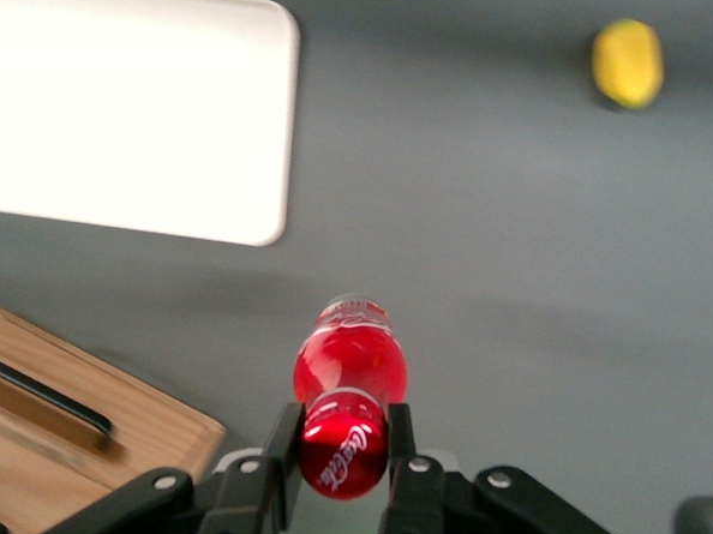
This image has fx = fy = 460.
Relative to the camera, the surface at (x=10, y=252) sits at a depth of 57.8 cm.
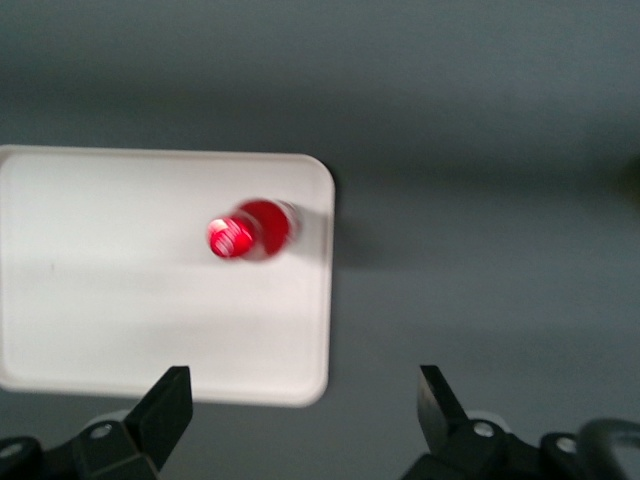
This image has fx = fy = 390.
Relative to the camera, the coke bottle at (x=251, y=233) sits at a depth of 23.7 cm.
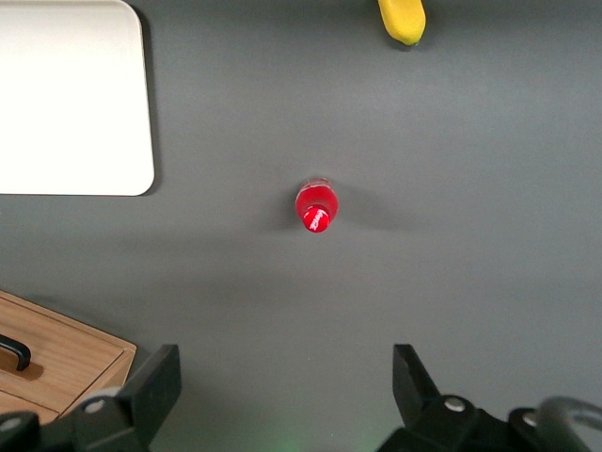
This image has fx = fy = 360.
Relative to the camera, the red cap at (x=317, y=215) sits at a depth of 37.9 cm.
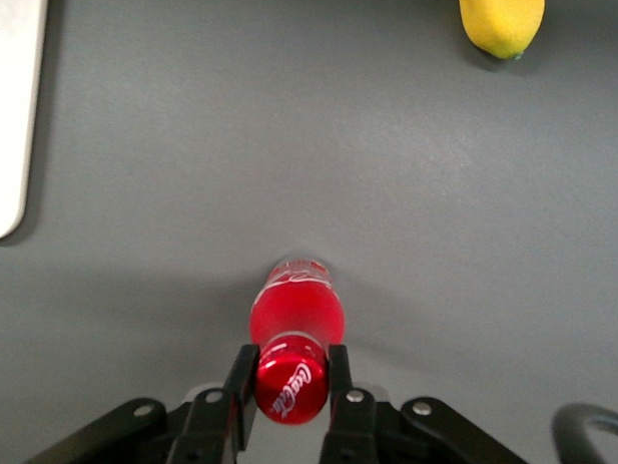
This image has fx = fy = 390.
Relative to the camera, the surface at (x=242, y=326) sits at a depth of 32.7 cm.
